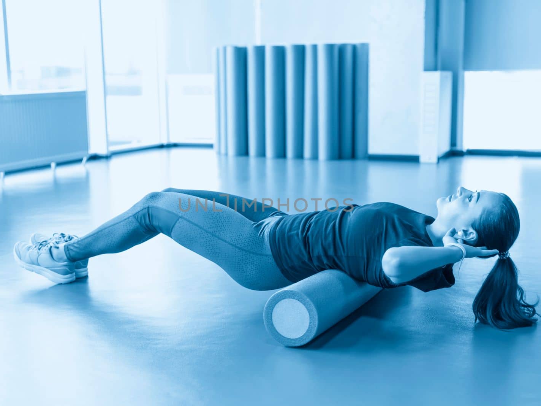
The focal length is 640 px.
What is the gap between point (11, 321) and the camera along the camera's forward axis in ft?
7.44

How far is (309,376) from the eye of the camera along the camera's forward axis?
5.94ft

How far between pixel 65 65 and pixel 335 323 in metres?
5.77

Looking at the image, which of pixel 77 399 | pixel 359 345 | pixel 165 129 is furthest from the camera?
pixel 165 129

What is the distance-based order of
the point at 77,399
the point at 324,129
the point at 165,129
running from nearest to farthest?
1. the point at 77,399
2. the point at 324,129
3. the point at 165,129

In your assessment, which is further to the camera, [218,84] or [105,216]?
[218,84]

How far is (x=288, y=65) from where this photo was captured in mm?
7072

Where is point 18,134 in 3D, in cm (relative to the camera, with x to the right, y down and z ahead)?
(-238, -64, 601)

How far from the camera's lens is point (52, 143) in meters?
6.45

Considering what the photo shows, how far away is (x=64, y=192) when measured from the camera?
4.99 metres

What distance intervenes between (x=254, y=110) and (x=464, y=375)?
5789 mm

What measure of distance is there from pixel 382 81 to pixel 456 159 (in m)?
1.21

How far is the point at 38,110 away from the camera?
20.4 feet

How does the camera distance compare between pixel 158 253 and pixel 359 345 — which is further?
pixel 158 253

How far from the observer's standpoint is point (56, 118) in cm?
647

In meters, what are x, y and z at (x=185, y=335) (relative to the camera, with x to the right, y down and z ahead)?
(-0.28, 0.44, 2.12)

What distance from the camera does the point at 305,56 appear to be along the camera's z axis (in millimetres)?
7039

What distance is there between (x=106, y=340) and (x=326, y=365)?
2.39 ft

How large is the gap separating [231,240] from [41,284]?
1.02 m

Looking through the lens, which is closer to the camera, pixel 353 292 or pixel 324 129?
pixel 353 292

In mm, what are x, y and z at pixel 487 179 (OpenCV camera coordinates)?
(1875, -205, 5533)

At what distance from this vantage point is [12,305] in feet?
7.96

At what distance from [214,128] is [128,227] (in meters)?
6.34
